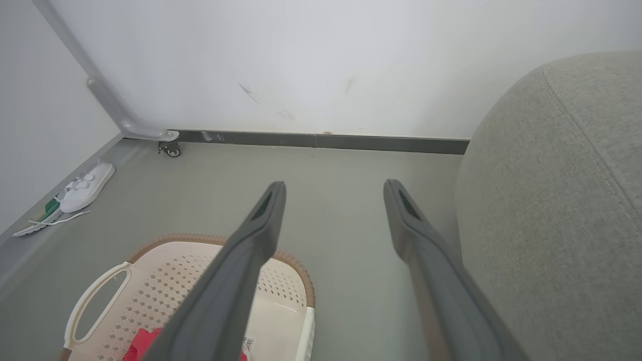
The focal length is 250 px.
- Who's closer to the camera, the surface at column 297, row 26 or the surface at column 171, row 208? Return JSON.
- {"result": "surface at column 297, row 26"}
- Which is nearer in depth, the surface at column 471, row 290 or the surface at column 336, row 305? Return JSON.
- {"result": "surface at column 471, row 290"}
- Could you tell me how far apart the surface at column 297, row 26 and the surface at column 336, row 305 really are (centimetres)? Roughly is fine. Return JSON.
- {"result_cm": 53}
- How far into the scene is the surface at column 468, row 225, counting from the camera (centimetres)? Roughly is fine. Return JSON.
- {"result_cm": 32}
- Give the depth of the surface at column 421, row 148 relative to the camera. [centimetres] Roughly is fine. Return JSON.
- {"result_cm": 65}
- In this picture, how far from the camera is the surface at column 378, row 45 (centimetres)? Roughly is fine. Return JSON.
- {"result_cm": 48}
- Distance of the surface at column 471, row 290 relative to the surface at column 378, row 45 (centimetres)? Roughly is fine. Return JSON.
- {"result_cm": 51}
